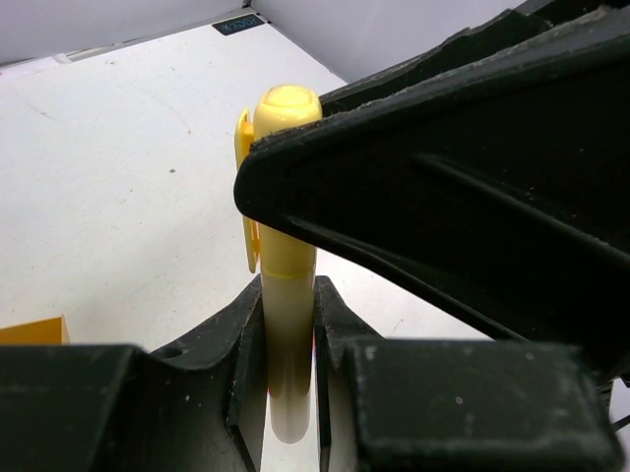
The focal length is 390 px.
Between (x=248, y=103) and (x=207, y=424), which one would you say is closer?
(x=207, y=424)

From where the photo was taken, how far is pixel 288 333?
0.105 metres

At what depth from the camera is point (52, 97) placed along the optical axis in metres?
0.467

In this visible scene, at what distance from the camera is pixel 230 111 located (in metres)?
0.558

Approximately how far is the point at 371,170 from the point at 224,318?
0.054m

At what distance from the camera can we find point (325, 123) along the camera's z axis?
0.234ft

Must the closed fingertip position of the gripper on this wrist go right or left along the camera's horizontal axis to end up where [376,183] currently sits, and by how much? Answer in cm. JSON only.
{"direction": "right", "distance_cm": 1.8}

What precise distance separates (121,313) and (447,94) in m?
0.370

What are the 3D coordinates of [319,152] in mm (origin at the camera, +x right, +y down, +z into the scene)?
(2, -16, 69)

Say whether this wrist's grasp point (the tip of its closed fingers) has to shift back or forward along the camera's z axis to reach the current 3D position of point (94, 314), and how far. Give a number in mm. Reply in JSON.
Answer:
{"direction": "forward", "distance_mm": 203}

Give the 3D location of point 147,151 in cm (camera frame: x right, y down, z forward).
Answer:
(-19.6, -10.7, 47.0)

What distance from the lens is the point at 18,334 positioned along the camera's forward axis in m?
0.282

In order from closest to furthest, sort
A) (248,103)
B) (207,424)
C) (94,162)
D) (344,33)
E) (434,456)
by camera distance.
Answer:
(434,456) → (207,424) → (94,162) → (248,103) → (344,33)

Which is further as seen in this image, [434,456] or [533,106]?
[533,106]

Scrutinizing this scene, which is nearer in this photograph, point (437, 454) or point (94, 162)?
point (437, 454)

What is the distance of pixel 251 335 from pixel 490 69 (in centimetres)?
6.9

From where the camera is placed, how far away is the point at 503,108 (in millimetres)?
61

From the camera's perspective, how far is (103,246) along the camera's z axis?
38.9 cm

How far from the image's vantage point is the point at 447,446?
0.095ft

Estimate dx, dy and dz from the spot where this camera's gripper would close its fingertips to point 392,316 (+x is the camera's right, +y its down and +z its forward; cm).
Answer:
(10.6, 7.4, 31.1)

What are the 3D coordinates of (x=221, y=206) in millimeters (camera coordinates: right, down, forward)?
(-103, -39, 464)

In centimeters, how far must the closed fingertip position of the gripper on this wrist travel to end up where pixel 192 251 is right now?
29.6

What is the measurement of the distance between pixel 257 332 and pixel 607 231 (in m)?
0.074

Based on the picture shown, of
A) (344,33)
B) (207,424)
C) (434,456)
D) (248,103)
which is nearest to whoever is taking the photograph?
(434,456)

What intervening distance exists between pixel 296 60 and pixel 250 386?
0.701 m

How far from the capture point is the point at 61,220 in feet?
1.274

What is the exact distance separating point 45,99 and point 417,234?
1.775 feet
